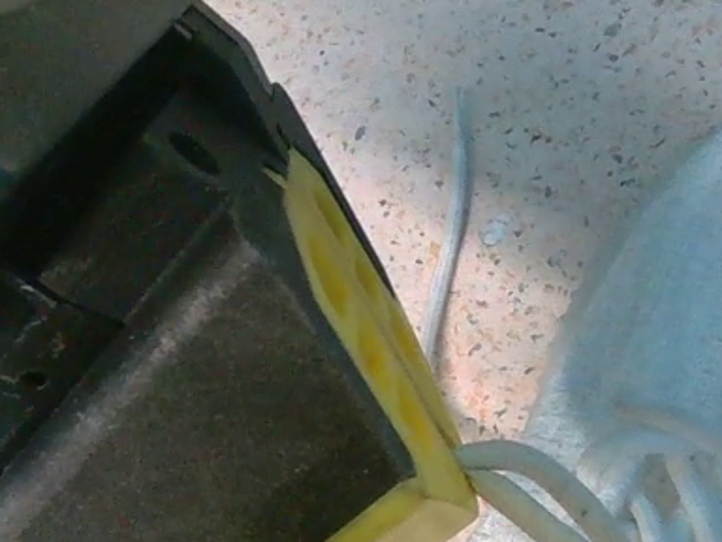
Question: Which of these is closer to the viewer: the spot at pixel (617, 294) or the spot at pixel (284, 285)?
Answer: Going with the spot at pixel (284, 285).

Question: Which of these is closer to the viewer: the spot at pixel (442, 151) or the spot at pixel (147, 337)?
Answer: Going with the spot at pixel (147, 337).

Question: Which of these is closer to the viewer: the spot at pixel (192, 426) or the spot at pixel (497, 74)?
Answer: Going with the spot at pixel (192, 426).

